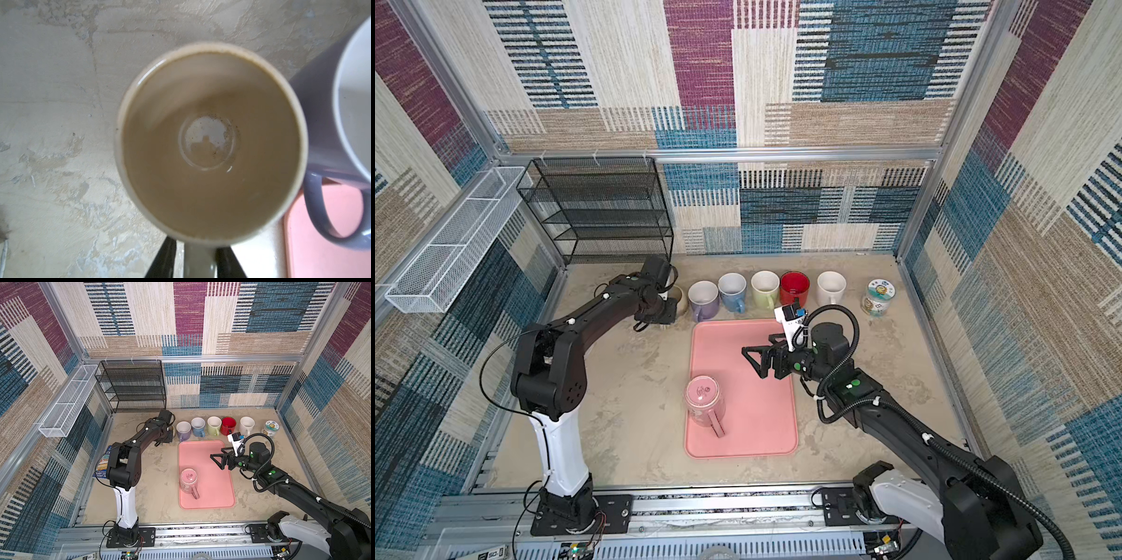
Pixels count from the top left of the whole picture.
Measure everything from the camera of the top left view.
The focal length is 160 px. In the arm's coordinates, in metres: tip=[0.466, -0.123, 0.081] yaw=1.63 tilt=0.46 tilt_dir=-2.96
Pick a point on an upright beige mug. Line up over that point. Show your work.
Upright beige mug: at (209, 142)
Where the gripper would land: (194, 229)
Offset right in the image: about 0.011 m
Offset up in the image: about 0.046 m
Image right, in the arm's axes = (cos(yaw), sin(yaw)) = (cos(1.63), sin(1.63)) = (-0.059, 0.998)
Image up, in the arm's axes = (-sin(yaw), cos(yaw)) = (-0.998, -0.059)
Move = offset right * image right + offset up * image up = 0.011 * (-0.059, 0.998) + 0.046 * (-0.998, -0.059) = (-0.047, 0.008) m
Goal = tip + move = (0.466, -0.123) + (-0.047, 0.008) = (0.419, -0.115) m
Distance to move = sqrt((-0.047)^2 + 0.008^2) = 0.048 m
Lined up before moving (within 0.02 m)? 0.048 >= 0.02, so no
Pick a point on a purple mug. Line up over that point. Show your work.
Purple mug: at (322, 152)
Where the gripper would land: (194, 229)
Offset right in the image: about 0.068 m
Offset up in the image: about 0.044 m
Image right, in the arm's axes = (cos(yaw), sin(yaw)) = (cos(1.63), sin(1.63)) = (-0.059, 0.998)
Image up, in the arm's axes = (-sin(yaw), cos(yaw)) = (-0.998, -0.059)
Move = offset right * image right + offset up * image up = 0.068 * (-0.059, 0.998) + 0.044 * (-0.998, -0.059) = (-0.048, 0.065) m
Goal = tip + move = (0.466, -0.123) + (-0.048, 0.065) = (0.418, -0.058) m
Distance to move = sqrt((-0.048)^2 + 0.065^2) = 0.081 m
Lined up before moving (within 0.02 m)? 0.081 >= 0.02, so no
